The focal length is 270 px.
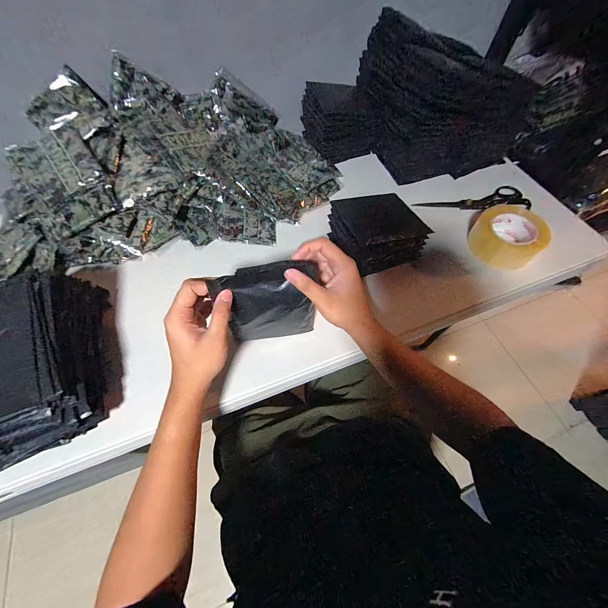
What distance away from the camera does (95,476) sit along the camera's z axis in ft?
3.339

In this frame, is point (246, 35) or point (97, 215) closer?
point (97, 215)

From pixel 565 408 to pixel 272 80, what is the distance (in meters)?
1.523

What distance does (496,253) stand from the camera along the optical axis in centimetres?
51.5

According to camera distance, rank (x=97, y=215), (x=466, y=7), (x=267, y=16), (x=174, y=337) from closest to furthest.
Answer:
(x=174, y=337) < (x=97, y=215) < (x=267, y=16) < (x=466, y=7)

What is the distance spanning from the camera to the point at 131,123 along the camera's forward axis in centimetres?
51.2

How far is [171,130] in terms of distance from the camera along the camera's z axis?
516 mm

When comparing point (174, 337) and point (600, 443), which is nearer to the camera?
point (174, 337)

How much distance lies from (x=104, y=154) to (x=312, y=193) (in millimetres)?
395

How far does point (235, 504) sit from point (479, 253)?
0.641 m

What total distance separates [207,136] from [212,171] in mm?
101

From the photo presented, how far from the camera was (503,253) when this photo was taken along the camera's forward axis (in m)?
0.509

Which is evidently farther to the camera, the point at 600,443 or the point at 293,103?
the point at 600,443

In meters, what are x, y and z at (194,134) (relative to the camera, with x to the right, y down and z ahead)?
(-0.223, -0.343, 0.542)

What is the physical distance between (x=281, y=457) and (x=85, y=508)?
124.6 centimetres

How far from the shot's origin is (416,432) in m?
0.444

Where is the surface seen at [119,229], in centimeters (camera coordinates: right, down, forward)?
(-35.0, -14.1, 50.6)

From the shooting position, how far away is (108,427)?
0.565m

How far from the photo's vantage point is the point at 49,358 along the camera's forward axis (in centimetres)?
34.8

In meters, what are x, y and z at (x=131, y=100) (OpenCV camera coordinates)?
(-0.328, -0.388, 0.509)

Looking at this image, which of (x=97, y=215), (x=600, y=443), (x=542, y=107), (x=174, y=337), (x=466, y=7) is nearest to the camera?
(x=174, y=337)

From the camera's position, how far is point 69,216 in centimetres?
48.0

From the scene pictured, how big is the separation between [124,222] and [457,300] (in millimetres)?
658
